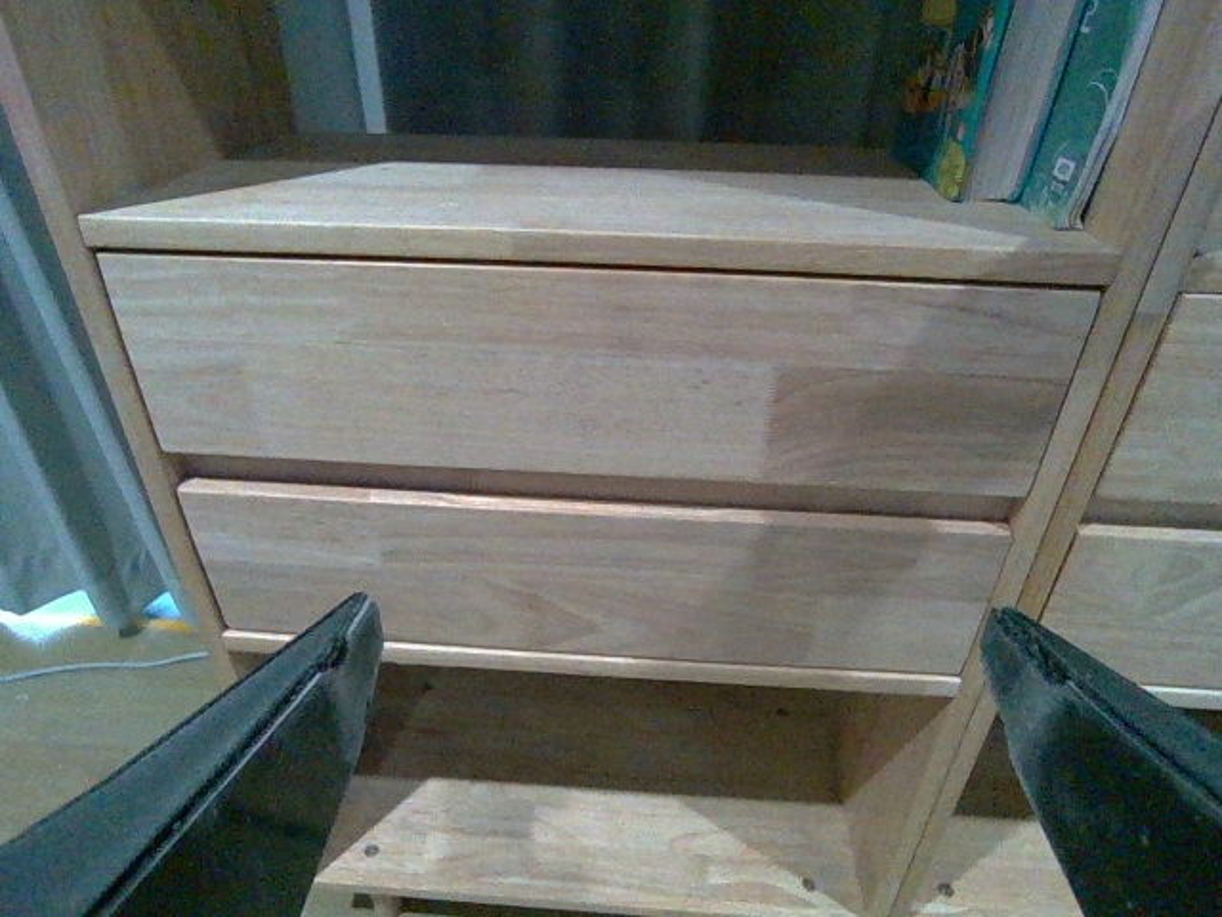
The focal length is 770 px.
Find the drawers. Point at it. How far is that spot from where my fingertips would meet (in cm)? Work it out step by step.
Where the fingertips would meet: pixel (677, 629), depth ≈ 10.2 cm
Drawers: pixel (575, 373), depth ≈ 43.5 cm
Forward = object depth - fingertip depth = 43.5 - 10.2 = 33.3 cm
Right of the fingertips ≈ -2.9 cm
Down from the fingertips ≈ -7.6 cm
Straight-line distance = sqrt(forward^2 + right^2 + down^2) = sqrt(33.3^2 + (-2.9)^2 + (-7.6)^2) = 34.3 cm
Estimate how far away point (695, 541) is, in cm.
49.3
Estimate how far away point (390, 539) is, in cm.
51.5
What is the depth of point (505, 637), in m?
0.555
